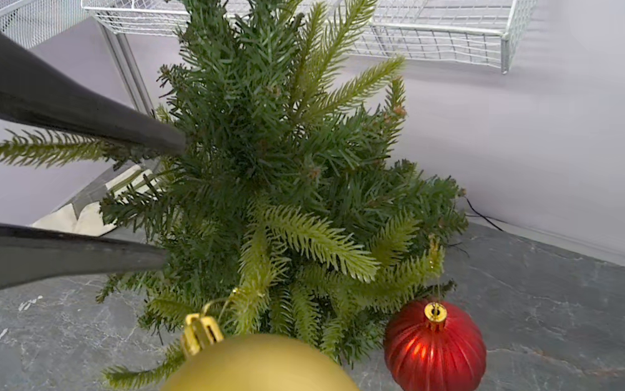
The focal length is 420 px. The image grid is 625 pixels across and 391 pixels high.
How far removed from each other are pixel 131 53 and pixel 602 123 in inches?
31.98

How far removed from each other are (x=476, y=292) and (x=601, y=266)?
0.144 meters

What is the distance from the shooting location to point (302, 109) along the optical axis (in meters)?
0.290

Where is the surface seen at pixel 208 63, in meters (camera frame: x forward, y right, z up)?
(0.244, -0.063, 0.072)

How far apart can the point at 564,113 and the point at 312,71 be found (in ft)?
1.110

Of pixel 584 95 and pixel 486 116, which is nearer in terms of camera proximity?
pixel 584 95

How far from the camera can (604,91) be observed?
0.466 metres

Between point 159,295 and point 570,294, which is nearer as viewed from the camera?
point 159,295

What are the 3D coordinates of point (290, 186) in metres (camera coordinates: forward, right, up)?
(0.239, -0.014, 0.005)

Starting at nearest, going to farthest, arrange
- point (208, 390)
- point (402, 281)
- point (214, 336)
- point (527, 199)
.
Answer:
point (208, 390), point (214, 336), point (402, 281), point (527, 199)

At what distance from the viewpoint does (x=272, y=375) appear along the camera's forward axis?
0.080m

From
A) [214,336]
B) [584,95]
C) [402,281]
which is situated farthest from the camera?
[584,95]

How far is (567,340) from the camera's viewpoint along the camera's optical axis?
1.581 ft

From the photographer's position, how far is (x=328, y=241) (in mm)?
224

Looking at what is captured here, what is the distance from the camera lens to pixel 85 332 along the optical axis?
542 millimetres

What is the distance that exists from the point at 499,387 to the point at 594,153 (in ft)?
0.843

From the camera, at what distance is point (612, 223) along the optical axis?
0.541m

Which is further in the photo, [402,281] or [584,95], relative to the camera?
[584,95]

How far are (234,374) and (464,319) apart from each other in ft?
0.658

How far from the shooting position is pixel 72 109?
0.108 metres

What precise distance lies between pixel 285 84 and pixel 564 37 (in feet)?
1.160

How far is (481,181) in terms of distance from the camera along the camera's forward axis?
0.607 meters

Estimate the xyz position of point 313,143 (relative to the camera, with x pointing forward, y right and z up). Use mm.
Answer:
(266, -2, 30)
